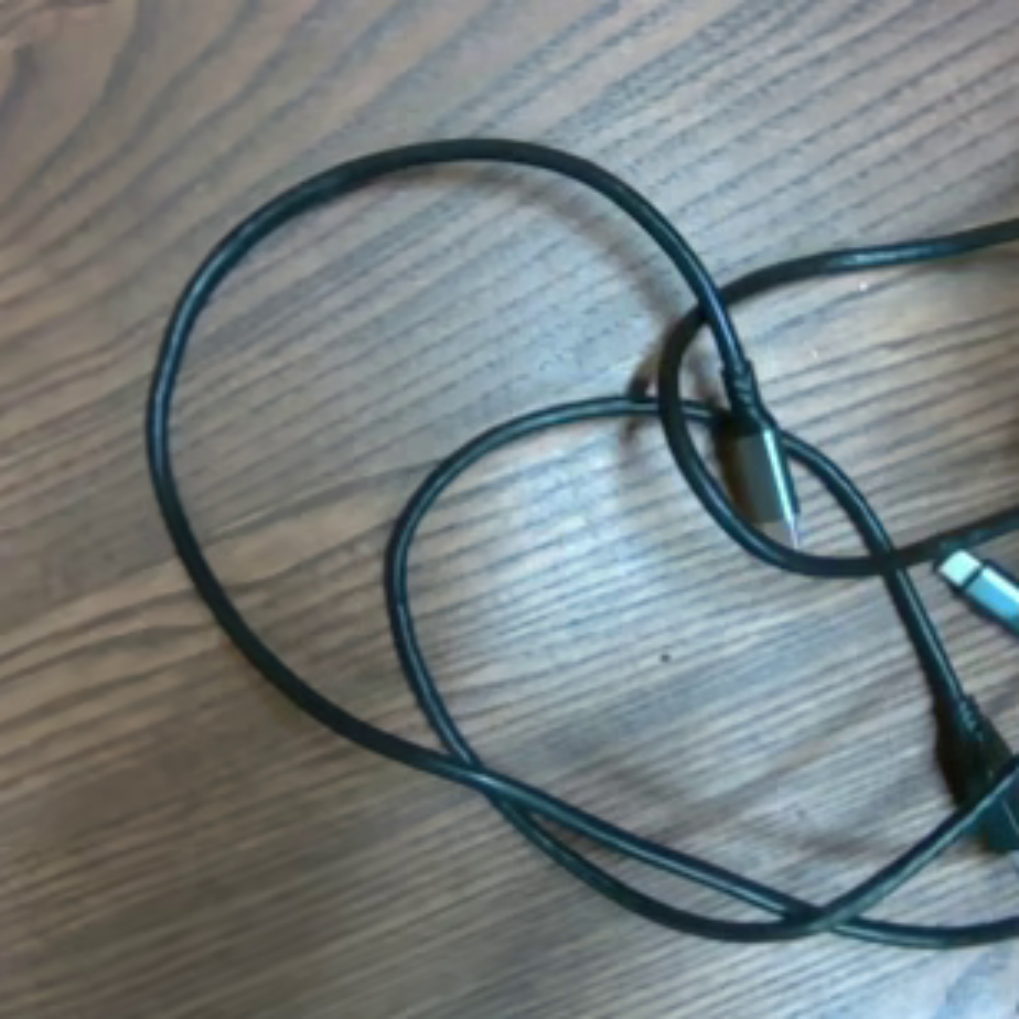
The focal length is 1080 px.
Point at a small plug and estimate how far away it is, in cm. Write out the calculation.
Pixel: (752, 448)
Edge pixels: (741, 417), (775, 542)
Size in pixels = sqrt((775 - 741)**2 + (542 - 417)**2) = 130 px
True size ~ 3.1 cm
Distance from the camera = focal length * true size / size in pixels = 1080 * 3.1 / 130 = 25.8 cm
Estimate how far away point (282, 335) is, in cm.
24.8
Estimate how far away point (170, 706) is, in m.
0.25
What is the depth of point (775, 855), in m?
0.26
